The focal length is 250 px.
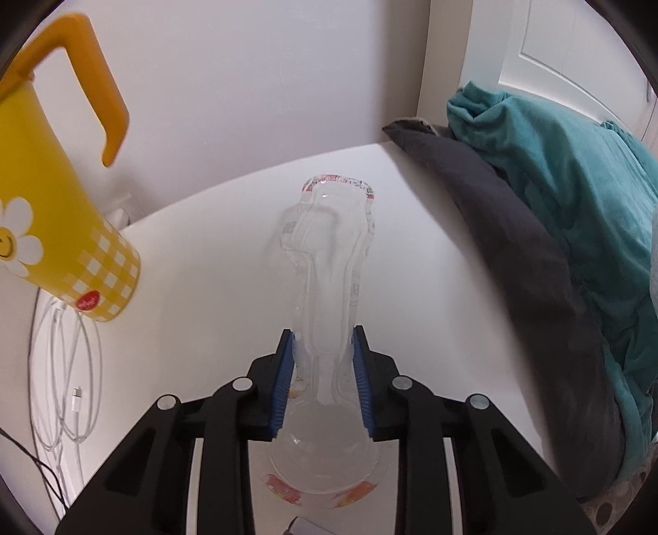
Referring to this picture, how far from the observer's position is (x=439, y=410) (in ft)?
0.200

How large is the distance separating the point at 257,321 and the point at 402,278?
3.83 inches

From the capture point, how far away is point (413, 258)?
16.9 centimetres

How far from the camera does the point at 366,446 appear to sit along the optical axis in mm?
110

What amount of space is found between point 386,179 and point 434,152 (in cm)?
5.0

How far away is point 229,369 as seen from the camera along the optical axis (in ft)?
0.447

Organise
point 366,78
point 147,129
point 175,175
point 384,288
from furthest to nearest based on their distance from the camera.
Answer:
point 175,175
point 366,78
point 147,129
point 384,288

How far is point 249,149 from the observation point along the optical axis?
0.916 feet

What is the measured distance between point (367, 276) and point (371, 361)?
7.9 centimetres

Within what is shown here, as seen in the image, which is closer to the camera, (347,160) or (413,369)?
(413,369)

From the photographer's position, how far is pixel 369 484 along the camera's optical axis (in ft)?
0.324

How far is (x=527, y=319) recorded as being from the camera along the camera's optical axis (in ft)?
0.400

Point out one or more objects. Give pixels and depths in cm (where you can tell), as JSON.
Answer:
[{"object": "yellow daisy tumbler", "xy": [53, 230]}, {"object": "dark pillow", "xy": [515, 255], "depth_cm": 13.1}, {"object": "white table", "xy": [214, 263], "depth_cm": 17.5}, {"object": "clear plastic blister pack", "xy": [329, 263]}]

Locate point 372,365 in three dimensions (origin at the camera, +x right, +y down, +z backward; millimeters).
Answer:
(16, 36, -88)

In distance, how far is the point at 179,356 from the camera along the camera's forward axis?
140 millimetres

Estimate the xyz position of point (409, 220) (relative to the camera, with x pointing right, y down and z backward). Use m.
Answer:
(0.062, -0.037, -0.186)

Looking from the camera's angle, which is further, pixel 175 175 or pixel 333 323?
pixel 175 175

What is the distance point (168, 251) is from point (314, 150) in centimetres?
22.3
